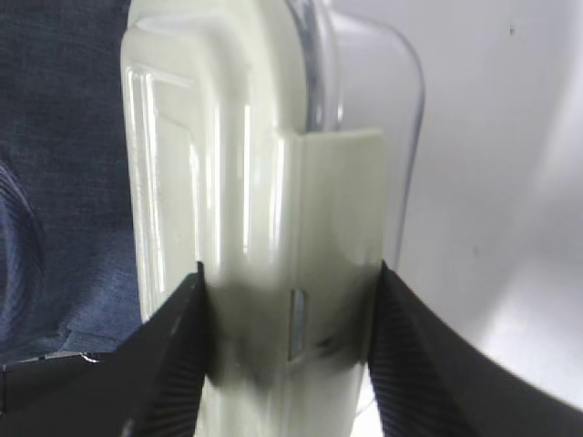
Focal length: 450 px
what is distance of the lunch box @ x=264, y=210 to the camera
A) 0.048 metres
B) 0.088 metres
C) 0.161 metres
B
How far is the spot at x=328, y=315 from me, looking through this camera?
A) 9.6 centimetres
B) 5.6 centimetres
A
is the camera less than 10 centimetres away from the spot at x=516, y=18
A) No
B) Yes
A
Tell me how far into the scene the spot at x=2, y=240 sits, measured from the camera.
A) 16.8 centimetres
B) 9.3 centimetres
A
